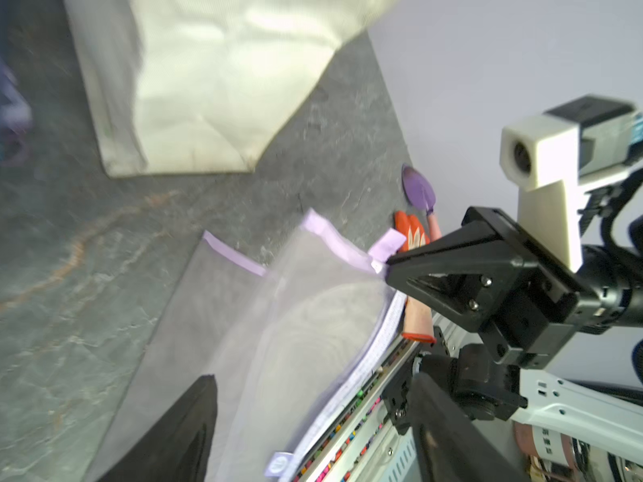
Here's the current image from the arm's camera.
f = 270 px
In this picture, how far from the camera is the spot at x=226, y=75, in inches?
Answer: 8.2 inches.
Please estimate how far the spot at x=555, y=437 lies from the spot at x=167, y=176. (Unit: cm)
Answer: 87.1 centimetres.
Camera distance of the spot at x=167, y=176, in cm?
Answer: 27.3 centimetres.
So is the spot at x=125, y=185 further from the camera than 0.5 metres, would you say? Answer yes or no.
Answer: No.
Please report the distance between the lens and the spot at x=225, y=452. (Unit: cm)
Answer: 26.3 centimetres.
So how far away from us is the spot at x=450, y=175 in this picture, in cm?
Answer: 62.9 centimetres.
